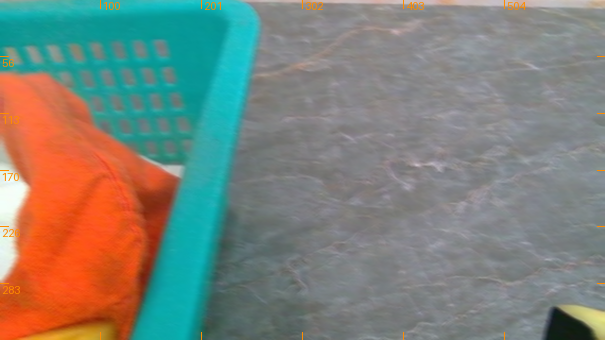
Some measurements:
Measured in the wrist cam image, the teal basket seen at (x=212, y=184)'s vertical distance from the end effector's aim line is 1.9cm up.
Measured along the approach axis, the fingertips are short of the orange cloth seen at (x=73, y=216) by 1.0cm.
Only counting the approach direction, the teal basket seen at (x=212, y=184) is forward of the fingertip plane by 3.4cm.
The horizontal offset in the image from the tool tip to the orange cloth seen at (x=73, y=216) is 6.0cm left.
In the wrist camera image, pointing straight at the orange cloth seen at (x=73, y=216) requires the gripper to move up.
